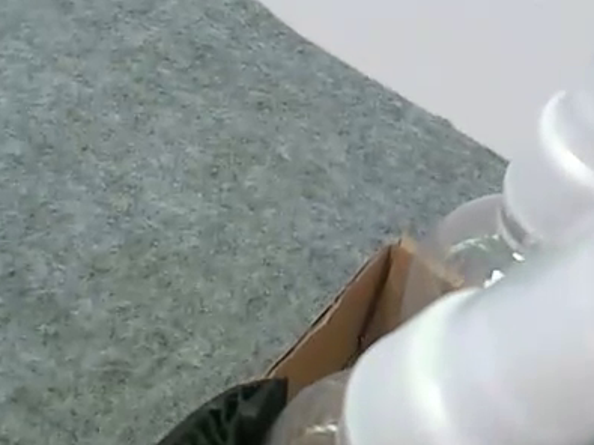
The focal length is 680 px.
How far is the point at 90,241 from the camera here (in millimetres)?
217

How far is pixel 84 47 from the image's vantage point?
0.882 feet

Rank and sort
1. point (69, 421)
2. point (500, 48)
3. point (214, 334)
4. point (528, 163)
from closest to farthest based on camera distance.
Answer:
1. point (528, 163)
2. point (69, 421)
3. point (214, 334)
4. point (500, 48)

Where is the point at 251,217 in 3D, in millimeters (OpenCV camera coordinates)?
(-15, -2, 231)

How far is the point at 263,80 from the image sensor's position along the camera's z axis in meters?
0.274

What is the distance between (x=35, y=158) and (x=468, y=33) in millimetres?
168

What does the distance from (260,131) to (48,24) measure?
90mm

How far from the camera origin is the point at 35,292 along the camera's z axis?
0.667ft

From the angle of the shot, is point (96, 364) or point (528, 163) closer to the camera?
point (528, 163)

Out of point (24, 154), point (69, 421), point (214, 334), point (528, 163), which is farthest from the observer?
point (24, 154)

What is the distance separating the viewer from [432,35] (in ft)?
0.935

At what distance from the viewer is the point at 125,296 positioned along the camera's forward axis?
20.6 cm

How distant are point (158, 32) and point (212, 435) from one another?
21.4cm

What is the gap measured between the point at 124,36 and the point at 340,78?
0.084 metres

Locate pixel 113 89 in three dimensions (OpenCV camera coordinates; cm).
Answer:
(-6.5, -4.7, 25.8)

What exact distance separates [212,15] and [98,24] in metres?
0.045

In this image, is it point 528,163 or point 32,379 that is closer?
point 528,163

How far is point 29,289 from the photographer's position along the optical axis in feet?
0.668

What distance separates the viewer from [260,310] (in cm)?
20.9

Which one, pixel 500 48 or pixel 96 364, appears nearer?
pixel 96 364

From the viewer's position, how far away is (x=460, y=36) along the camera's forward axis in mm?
277

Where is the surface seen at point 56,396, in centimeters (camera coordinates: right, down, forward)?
(-6.2, 4.6, 18.5)

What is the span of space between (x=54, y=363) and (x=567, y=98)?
0.153m
